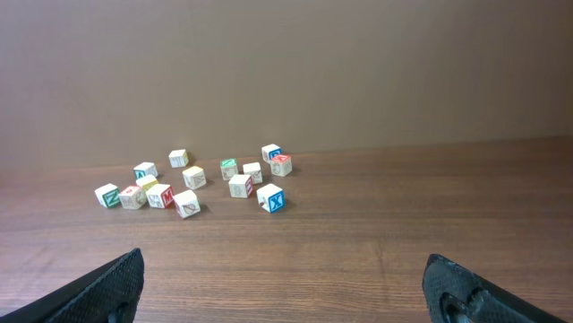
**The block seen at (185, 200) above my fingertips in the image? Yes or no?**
Yes.

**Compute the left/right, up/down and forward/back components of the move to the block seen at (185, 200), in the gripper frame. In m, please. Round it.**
Shift 0.16 metres to the left, 0.18 metres down and 0.32 metres forward.

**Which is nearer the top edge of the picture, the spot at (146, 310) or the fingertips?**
The fingertips are closer to the top edge than the spot at (146, 310).

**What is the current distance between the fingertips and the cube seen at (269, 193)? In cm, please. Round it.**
Estimated at 35 centimetres.

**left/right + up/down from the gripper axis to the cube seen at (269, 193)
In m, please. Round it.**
In gripper coordinates, pointing the fingers straight at the cube seen at (269, 193) calls for a shift of 0.02 metres to the left and 0.16 metres down.

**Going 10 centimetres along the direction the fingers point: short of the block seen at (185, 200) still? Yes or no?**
Yes

